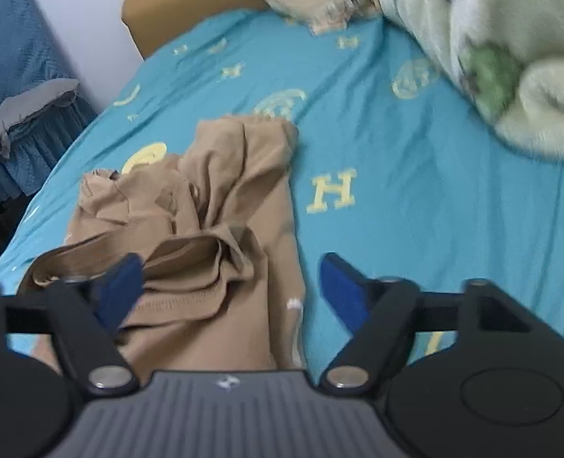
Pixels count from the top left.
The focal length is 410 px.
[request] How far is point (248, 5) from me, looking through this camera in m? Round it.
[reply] 0.87 meters.
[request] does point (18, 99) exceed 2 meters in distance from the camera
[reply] No.
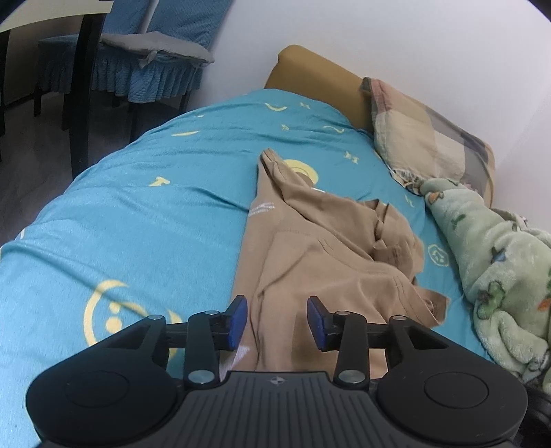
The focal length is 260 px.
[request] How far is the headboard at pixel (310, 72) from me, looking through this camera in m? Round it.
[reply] 0.78 meters.
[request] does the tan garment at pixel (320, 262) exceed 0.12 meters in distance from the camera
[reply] Yes.
